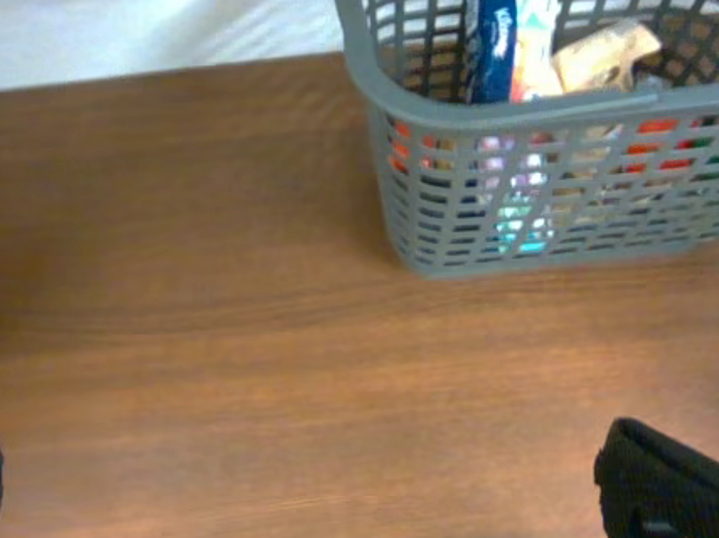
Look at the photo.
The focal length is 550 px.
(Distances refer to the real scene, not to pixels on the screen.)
Q1. what is distance between the spot at [578, 226] and the spot at [457, 167]
A1. 16.7cm

Q2. Distance of the spot at [566, 385] from the lens?
A2. 52.4cm

Q3. The spot at [334, 411] or the spot at [457, 167], farther from camera?
A3. the spot at [334, 411]

Q4. Compare the depth of the spot at [426, 66] and the spot at [586, 180]. Which is farther?
A4. the spot at [426, 66]

Q5. depth of the spot at [578, 226]
A5. 48.8cm

Q6. Are the camera and the spot at [197, 456] separated by more than 30cm? (yes/no)
A6. yes

